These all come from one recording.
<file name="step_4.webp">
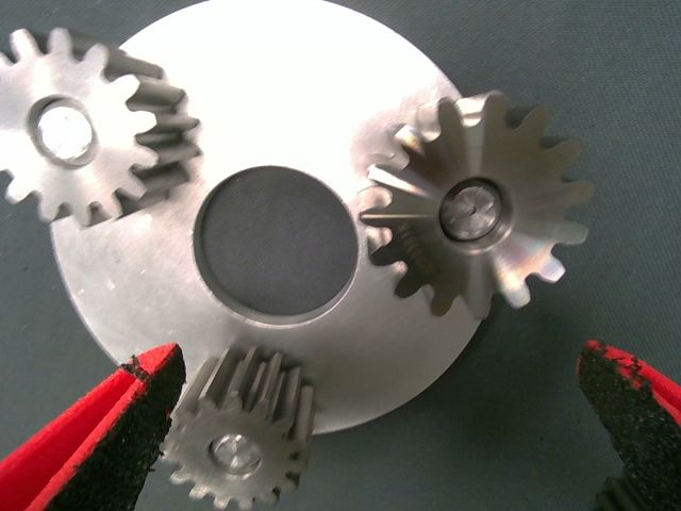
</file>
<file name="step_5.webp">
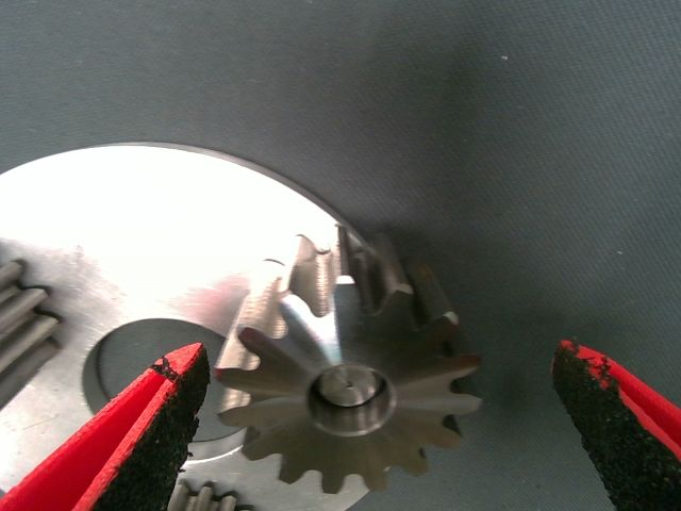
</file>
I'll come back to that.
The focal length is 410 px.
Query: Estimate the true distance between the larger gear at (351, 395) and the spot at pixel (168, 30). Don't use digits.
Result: Nine centimetres.
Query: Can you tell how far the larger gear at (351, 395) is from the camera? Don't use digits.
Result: Eight centimetres.
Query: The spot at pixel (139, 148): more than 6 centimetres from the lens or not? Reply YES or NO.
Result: YES.
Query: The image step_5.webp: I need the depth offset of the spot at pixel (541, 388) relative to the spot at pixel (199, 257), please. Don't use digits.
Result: Three centimetres.
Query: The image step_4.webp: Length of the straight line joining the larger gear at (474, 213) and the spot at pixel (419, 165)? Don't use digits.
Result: Two centimetres.
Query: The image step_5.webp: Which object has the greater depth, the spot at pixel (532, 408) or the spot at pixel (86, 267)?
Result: The spot at pixel (532, 408).
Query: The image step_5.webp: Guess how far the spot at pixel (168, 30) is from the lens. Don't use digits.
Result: Nine centimetres.
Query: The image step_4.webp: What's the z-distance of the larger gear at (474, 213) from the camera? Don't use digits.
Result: Nine centimetres.
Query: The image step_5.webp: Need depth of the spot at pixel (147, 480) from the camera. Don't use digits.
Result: Seven centimetres.
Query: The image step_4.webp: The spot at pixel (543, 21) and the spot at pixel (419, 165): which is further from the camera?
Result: The spot at pixel (543, 21).
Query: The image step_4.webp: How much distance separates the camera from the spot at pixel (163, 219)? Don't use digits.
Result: Twelve centimetres.
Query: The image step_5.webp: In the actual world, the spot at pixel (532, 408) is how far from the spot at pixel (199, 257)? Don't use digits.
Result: Eleven centimetres.
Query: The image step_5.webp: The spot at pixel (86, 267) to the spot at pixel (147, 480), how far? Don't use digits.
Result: Six centimetres.
